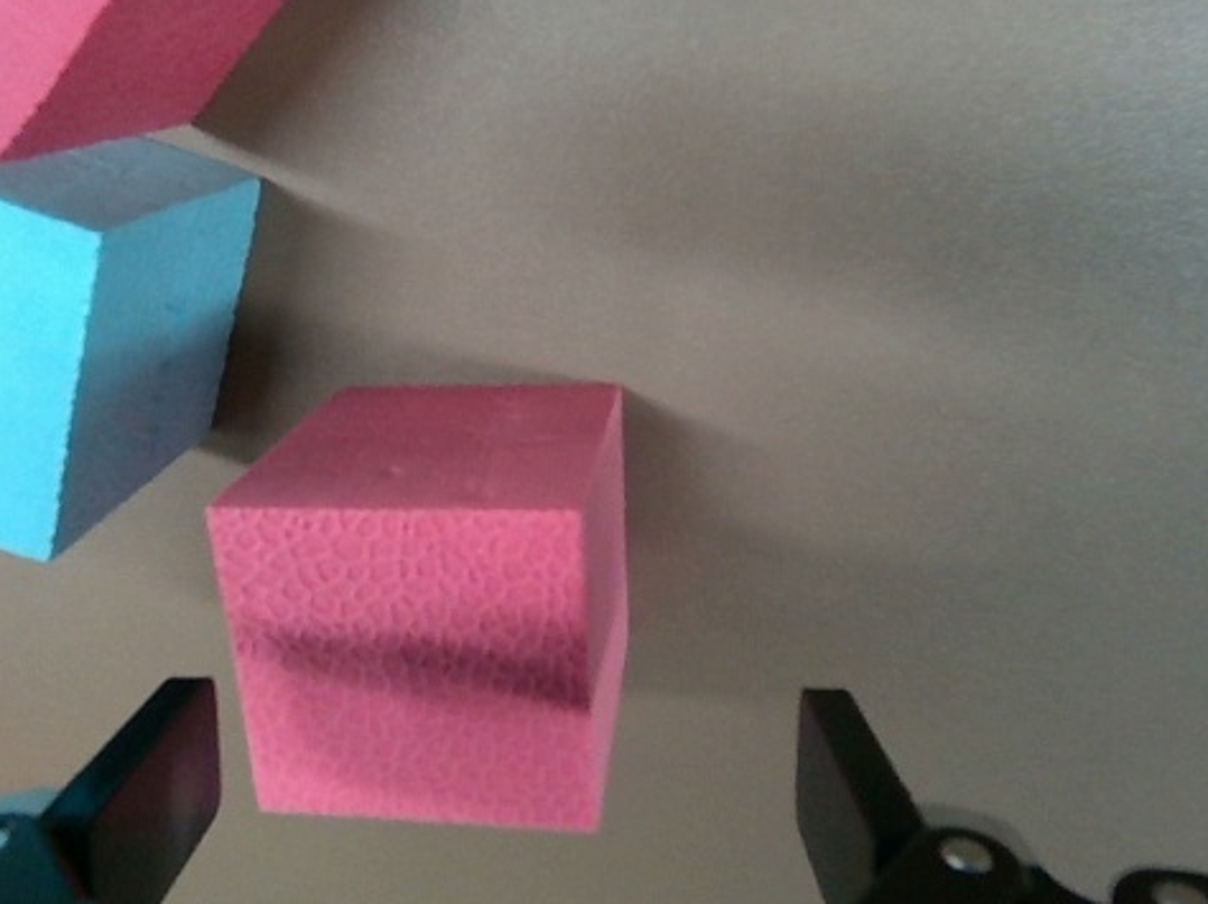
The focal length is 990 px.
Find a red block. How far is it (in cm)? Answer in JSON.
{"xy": [419, 556], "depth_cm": 15.2}
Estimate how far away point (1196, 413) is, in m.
0.191
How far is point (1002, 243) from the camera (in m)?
0.184
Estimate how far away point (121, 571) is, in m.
0.232
